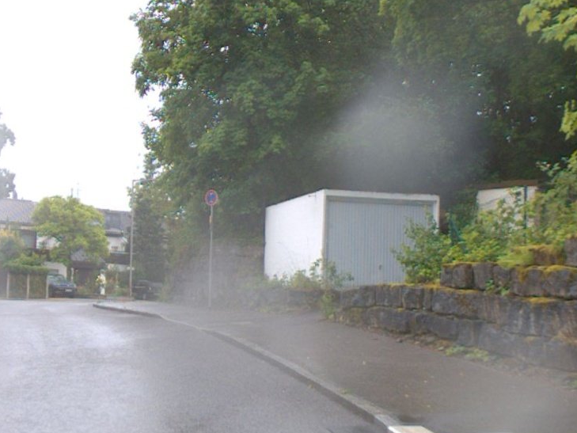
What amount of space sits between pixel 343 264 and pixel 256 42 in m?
8.03

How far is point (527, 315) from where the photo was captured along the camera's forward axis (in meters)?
15.5

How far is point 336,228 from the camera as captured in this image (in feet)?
103

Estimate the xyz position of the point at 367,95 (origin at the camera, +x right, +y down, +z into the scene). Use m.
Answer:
(2.57, -3.75, 41.71)

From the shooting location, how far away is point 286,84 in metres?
36.4

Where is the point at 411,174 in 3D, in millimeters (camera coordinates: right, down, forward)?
(3513, -1149, 36768)

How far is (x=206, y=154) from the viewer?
125ft

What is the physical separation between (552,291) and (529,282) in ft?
3.92

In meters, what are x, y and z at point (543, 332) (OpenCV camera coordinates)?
(2.95, 1.28, 14.80)

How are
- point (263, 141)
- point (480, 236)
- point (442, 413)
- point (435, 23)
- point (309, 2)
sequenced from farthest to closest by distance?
point (309, 2) → point (263, 141) → point (435, 23) → point (480, 236) → point (442, 413)

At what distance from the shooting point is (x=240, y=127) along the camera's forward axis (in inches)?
1403

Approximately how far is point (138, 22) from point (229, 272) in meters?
9.24

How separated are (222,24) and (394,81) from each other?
5688 millimetres

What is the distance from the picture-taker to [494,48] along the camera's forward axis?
3784 centimetres

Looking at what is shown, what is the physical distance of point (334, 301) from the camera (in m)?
24.5

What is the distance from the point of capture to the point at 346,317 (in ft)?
74.0

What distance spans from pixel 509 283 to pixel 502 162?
79.8 ft

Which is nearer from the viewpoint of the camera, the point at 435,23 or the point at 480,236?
the point at 480,236

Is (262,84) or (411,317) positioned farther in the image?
(262,84)

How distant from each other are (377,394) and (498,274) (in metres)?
5.41

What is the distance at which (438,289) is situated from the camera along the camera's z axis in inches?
739

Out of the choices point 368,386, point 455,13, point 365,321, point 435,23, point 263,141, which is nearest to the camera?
point 368,386

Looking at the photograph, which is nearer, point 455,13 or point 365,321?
point 365,321
